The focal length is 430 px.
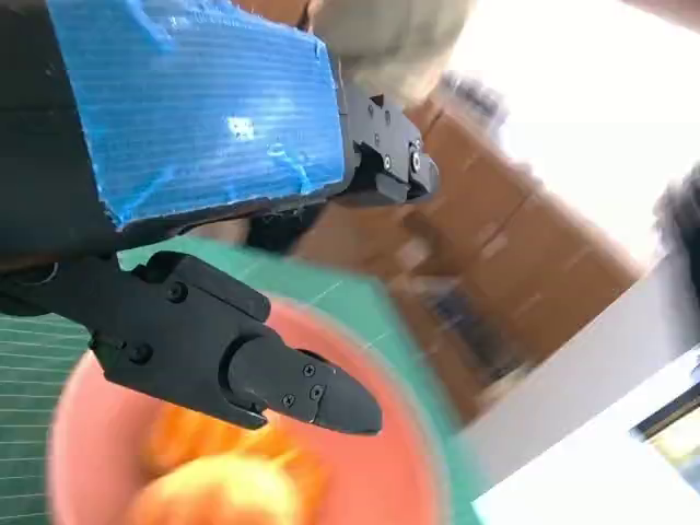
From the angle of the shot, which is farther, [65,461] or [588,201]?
[588,201]

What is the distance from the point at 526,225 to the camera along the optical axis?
189.0cm

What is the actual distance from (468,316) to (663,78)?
123.8cm

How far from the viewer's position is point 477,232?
6.721ft

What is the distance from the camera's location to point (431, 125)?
2313 mm

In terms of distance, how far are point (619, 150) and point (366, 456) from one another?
1.95m

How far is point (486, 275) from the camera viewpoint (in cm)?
199.5

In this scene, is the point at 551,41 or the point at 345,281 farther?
the point at 551,41

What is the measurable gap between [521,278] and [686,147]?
777 mm

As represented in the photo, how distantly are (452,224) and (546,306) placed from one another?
60.2 centimetres

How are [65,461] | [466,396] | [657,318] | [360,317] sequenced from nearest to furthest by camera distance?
[65,461], [360,317], [657,318], [466,396]

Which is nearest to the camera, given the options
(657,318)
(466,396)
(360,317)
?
(360,317)

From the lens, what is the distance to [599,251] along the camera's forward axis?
168.5 cm

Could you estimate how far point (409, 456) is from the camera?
0.897ft

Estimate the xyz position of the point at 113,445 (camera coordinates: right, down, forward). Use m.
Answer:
(-0.114, 0.087, 0.205)

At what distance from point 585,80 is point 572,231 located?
0.70 metres

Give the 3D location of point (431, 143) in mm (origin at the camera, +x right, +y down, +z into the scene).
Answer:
(443, -650, 2291)

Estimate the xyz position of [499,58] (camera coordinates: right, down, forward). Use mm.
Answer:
(776, -1065, 2191)

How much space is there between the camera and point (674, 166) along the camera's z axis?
5.377 feet

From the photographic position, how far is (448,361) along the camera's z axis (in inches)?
66.24

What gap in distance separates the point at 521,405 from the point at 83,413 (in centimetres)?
98.3

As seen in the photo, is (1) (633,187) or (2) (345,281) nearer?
(2) (345,281)

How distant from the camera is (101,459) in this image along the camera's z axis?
0.625ft
